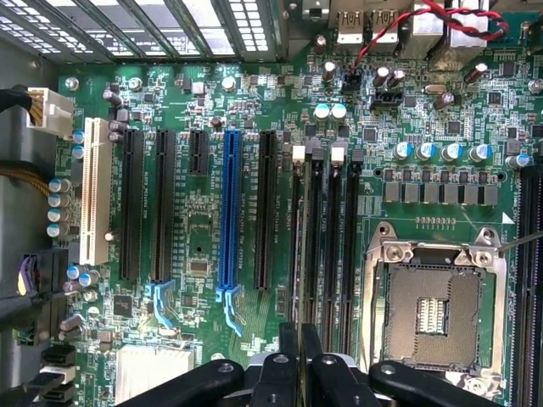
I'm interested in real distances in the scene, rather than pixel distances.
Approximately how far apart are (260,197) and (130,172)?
0.259 feet

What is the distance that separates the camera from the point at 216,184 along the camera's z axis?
0.200 m

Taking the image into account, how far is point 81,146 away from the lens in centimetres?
20.0

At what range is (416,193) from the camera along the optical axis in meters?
0.182

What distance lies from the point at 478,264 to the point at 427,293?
0.031 m

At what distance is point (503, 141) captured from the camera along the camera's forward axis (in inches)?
7.20

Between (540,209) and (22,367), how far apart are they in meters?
0.313

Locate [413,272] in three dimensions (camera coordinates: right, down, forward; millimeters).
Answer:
(80, 37, 186)

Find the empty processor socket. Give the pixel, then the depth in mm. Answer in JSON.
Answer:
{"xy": [432, 310], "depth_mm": 186}

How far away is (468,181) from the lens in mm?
185

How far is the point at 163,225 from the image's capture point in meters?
0.195

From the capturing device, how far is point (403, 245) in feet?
0.604

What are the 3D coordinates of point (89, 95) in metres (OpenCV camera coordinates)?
(-0.114, -0.070, 0.207)

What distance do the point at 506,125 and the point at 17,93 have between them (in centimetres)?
25.4

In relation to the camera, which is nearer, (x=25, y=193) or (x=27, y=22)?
(x=27, y=22)

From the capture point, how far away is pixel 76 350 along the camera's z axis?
8.22 inches

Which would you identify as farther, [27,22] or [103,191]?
[103,191]

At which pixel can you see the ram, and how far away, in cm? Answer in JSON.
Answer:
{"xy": [299, 253], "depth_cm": 19.3}
